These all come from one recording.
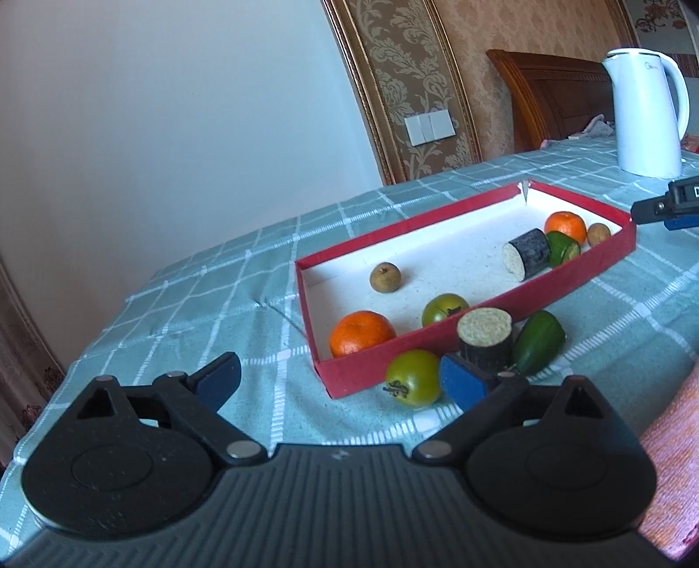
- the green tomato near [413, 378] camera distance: 16.8 cm
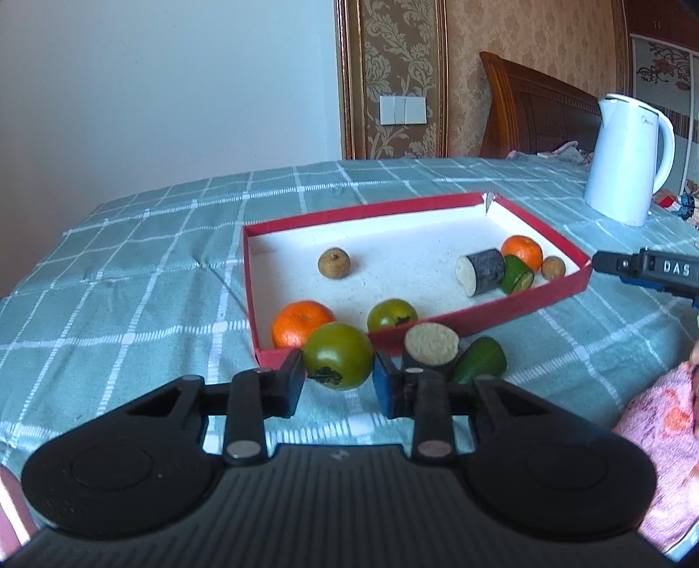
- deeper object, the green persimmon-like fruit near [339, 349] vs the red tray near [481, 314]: The red tray
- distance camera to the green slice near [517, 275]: 25.0 cm
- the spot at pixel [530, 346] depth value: 21.5 cm
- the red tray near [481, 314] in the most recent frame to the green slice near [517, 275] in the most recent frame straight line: 6.9 cm
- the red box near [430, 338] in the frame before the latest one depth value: 19.1 cm
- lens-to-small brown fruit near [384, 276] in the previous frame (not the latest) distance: 28.8 cm
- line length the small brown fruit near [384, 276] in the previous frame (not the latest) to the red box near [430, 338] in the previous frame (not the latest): 10.6 cm
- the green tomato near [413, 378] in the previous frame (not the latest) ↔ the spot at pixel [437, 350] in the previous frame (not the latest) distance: 3.5 cm
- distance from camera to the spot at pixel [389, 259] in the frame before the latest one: 36.1 cm
